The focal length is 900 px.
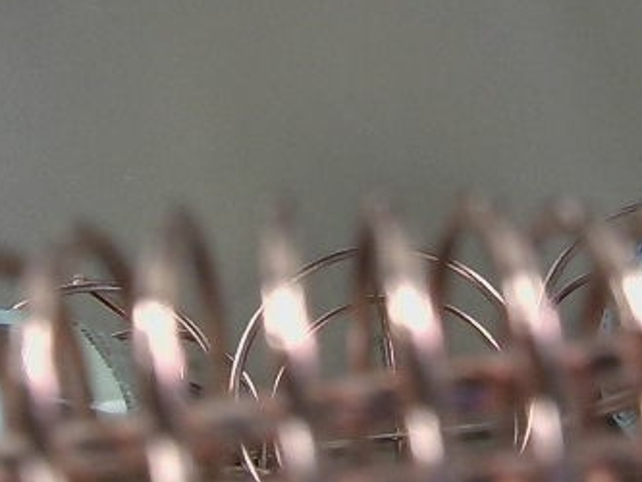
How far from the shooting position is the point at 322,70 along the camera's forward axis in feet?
1.38

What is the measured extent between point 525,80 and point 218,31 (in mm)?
150

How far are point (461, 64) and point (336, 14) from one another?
0.07m

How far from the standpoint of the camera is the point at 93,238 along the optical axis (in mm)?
403

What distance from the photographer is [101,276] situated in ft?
1.31

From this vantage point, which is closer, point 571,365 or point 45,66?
point 571,365

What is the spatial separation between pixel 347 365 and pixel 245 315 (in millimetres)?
49

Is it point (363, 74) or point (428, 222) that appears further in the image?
point (363, 74)

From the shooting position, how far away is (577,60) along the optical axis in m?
0.41

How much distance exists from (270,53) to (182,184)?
0.08 m

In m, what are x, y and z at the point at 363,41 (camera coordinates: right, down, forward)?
(0.020, -0.096, 0.424)

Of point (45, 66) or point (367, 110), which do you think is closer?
point (367, 110)

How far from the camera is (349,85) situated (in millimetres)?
417

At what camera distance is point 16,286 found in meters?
0.40

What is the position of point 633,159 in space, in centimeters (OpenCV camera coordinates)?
(13.7, -3.6, 38.8)

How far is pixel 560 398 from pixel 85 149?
27.0cm

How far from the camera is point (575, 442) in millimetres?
239

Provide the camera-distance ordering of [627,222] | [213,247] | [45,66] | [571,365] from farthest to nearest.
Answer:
[45,66]
[213,247]
[627,222]
[571,365]

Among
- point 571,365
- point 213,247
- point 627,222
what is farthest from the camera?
point 213,247

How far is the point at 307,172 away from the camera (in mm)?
405

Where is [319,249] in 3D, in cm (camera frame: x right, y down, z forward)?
(-0.1, 0.4, 39.2)

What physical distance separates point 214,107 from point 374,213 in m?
0.10

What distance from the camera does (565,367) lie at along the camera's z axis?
0.23 metres
